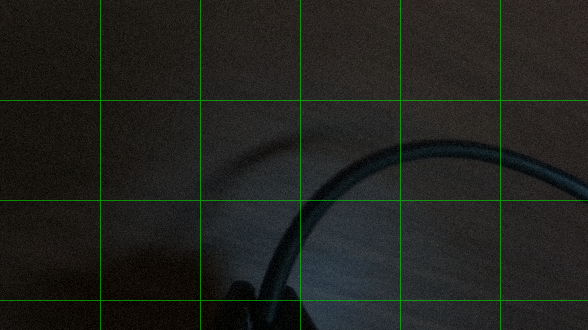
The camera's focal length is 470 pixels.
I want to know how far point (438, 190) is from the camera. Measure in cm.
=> 14.5
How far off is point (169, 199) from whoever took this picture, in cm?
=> 11.9
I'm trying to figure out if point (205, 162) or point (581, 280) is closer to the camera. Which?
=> point (205, 162)
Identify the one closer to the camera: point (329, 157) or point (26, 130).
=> point (26, 130)
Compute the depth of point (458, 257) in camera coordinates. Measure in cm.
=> 14.4
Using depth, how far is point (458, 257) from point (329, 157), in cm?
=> 5.0
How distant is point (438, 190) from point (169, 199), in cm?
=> 8.0
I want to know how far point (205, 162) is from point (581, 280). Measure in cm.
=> 12.8
